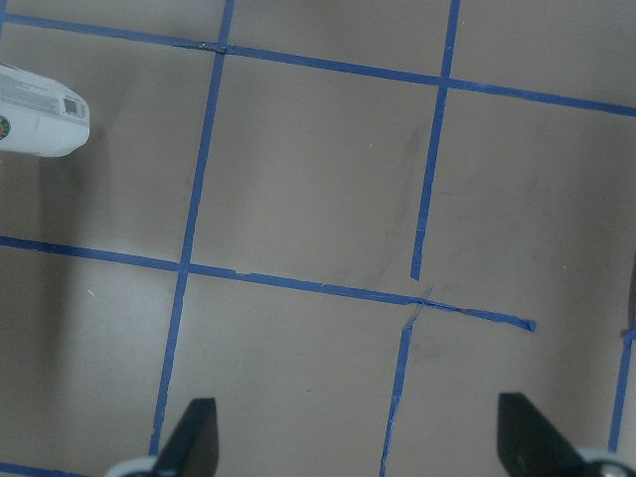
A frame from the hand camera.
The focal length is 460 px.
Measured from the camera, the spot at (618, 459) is 49.2 cm away.
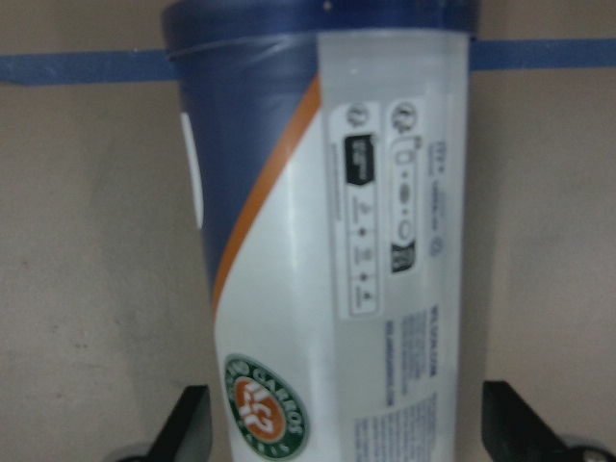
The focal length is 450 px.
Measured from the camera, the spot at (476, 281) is 18.3 cm away.
